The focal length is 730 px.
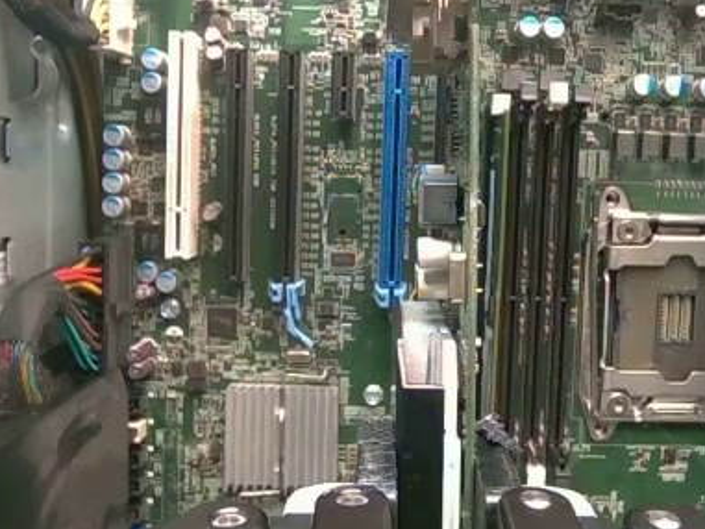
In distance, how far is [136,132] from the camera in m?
0.29

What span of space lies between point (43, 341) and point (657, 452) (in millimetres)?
237

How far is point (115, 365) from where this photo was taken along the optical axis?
283 mm

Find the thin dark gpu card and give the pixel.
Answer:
[428, 467]

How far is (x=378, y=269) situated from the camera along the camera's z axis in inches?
11.46

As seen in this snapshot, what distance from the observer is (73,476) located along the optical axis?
0.24 m

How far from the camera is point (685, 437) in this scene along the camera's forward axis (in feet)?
0.97

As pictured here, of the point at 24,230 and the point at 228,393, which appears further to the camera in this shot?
the point at 228,393

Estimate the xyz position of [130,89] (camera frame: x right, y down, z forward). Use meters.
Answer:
(-0.087, -0.069, 0.287)

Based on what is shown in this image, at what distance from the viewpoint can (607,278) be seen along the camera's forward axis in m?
0.28

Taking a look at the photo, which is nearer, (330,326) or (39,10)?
(39,10)

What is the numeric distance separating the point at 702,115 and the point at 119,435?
254mm

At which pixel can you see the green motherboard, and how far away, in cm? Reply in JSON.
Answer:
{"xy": [345, 226], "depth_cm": 29.1}

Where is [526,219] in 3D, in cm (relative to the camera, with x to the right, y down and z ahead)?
(6.9, -1.8, 28.5)

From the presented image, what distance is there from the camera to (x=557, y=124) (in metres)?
0.28

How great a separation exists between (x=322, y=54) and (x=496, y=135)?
0.247ft

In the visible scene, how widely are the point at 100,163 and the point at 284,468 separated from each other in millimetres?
141

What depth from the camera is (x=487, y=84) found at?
28.1 cm

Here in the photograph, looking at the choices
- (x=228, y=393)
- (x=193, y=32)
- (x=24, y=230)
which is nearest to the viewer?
(x=24, y=230)
